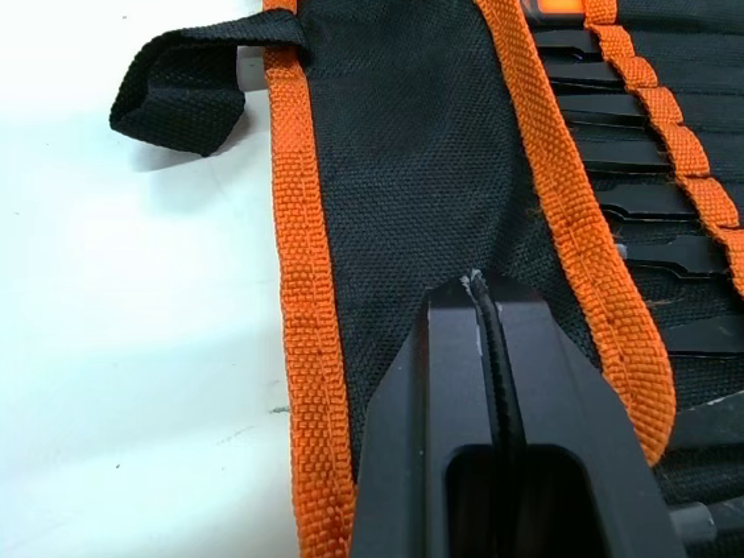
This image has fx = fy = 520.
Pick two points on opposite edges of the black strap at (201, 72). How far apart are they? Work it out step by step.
True span ≈ 3.9 cm
Edges: (143, 141), (250, 16)
Apparent span = √((250 - 143)² + (141 - 16)²) = 165 px
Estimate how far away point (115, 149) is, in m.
0.117
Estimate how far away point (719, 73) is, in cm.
14.8
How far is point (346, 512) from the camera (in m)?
0.081
